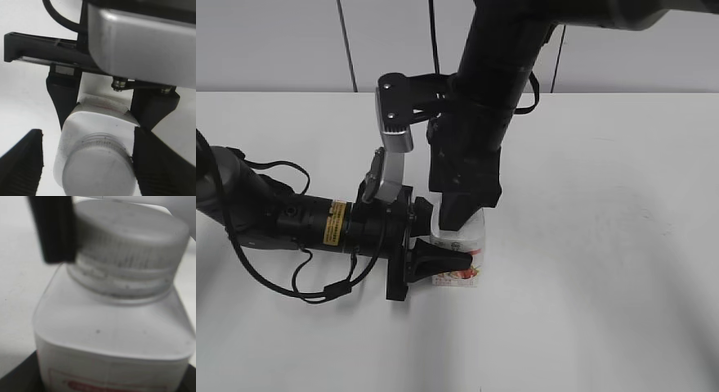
What would it take, sideways and vertically, for the arm to point at the cap located at 98,179?
Roughly 5 millimeters to the right and 10 millimeters down.

What is the distance between the camera and the cap located at 98,179?
Roughly 111 millimeters.

